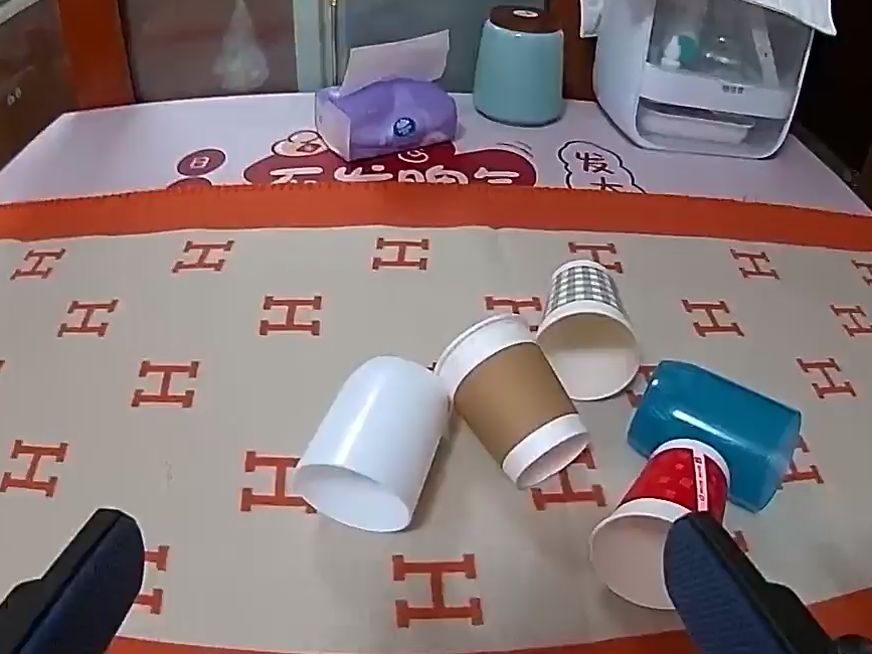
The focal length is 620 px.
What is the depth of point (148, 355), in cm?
43.7
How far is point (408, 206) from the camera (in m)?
0.583
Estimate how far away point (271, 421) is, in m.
0.397
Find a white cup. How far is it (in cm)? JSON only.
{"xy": [368, 456], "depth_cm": 31.6}
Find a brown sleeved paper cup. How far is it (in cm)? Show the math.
Position in the image: (497, 378)
Edges: (468, 328), (553, 473)
Size in the image = √((553 - 468)² + (473 - 328)²) = 168 px
Actual size ≈ 10.1 cm
Distance = focal length × actual size / size in the image = 620 × 10.1 / 168 = 37.3 cm
